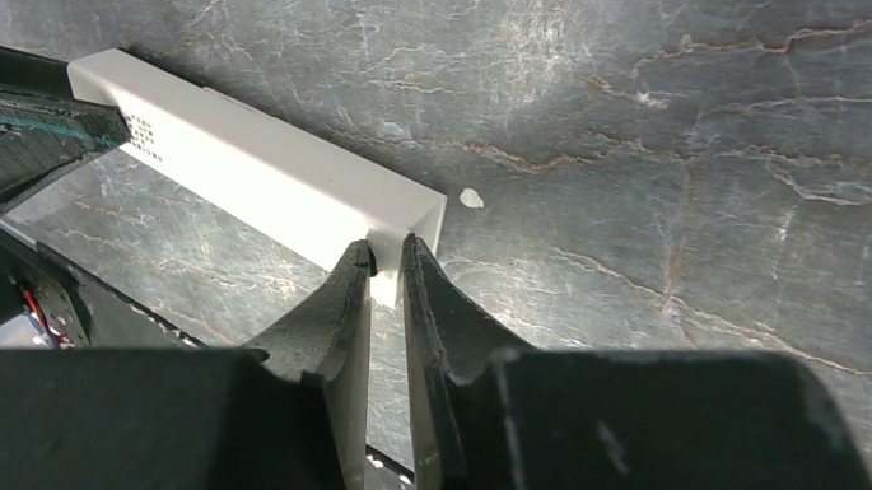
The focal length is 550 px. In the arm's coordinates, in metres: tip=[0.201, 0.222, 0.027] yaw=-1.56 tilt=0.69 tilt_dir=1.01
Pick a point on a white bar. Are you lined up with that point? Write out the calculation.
White bar: at (317, 197)
Spot straight below the gripper: (430, 210)
Gap right in the picture ≈ -0.022 m
Gap up in the picture ≈ 0.010 m
Picture right, in the arm's axes = (cos(yaw), sin(yaw)) = (cos(-1.56), sin(-1.56)) = (0.011, -1.000)
Picture up, in the arm's axes = (-sin(yaw), cos(yaw)) = (1.000, 0.011)
Move = gap right * picture right + gap up * picture up = -0.022 * (0.011, -1.000) + 0.010 * (1.000, 0.011) = (0.010, 0.022) m
Goal = tip + move = (0.201, 0.222) + (0.010, 0.022) = (0.211, 0.244) m
Distance to move = sqrt(0.010^2 + 0.022^2) = 0.024 m
Lined up (within 0.02 m)? 0.024 >= 0.02, so no
